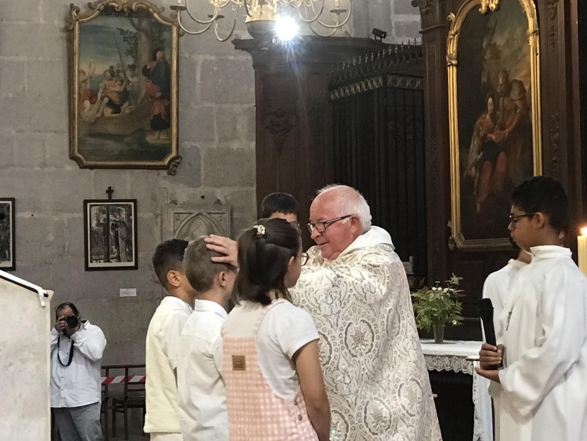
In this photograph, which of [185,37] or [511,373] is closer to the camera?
[511,373]

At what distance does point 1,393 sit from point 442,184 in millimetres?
5693

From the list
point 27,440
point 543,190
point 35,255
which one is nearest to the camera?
point 543,190

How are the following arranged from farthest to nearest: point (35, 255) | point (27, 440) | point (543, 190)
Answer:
point (35, 255)
point (27, 440)
point (543, 190)

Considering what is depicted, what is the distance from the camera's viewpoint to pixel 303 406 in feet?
11.9

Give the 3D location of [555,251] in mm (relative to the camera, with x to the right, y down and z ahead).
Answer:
(895, 106, 4081)

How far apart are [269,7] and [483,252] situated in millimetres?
3081

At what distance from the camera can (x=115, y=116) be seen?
1517 centimetres

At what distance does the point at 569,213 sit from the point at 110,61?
11.2 metres

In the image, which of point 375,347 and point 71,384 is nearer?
point 375,347

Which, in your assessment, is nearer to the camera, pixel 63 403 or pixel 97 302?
pixel 63 403

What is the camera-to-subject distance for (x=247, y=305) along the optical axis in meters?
3.66

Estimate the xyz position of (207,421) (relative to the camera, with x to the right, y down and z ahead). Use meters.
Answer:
(-0.29, 0.69, 4.08)

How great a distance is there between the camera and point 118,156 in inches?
597

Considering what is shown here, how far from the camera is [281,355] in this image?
141 inches

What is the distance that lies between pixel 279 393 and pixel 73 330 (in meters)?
7.04

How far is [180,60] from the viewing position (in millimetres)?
15529

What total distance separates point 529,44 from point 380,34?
4464 mm

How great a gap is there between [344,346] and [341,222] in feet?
1.43

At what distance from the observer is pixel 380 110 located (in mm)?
12908

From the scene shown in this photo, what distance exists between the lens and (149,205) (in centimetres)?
1534

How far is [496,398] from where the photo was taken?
445 centimetres

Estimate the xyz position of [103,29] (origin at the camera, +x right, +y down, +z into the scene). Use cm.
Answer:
(-239, -240, 1510)
